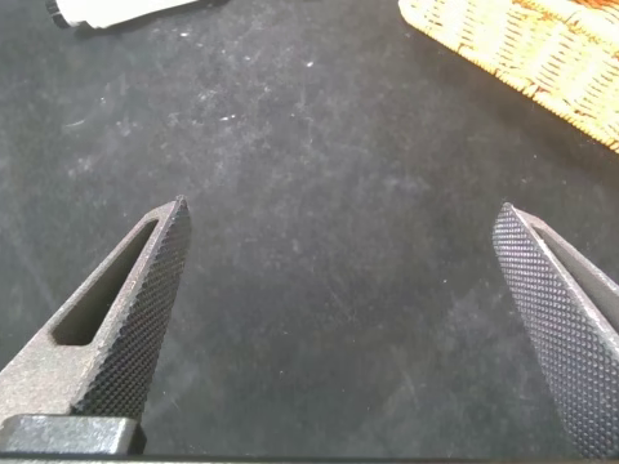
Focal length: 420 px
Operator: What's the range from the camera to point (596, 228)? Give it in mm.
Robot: I'd estimate 238 mm.
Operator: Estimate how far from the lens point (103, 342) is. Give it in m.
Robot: It's roughly 0.083 m from the lens.
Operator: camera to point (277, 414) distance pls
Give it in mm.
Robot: Somewhere near 221 mm.
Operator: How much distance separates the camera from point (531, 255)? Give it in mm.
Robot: Its depth is about 109 mm.
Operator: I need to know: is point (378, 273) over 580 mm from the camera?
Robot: no
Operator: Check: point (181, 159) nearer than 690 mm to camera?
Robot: yes
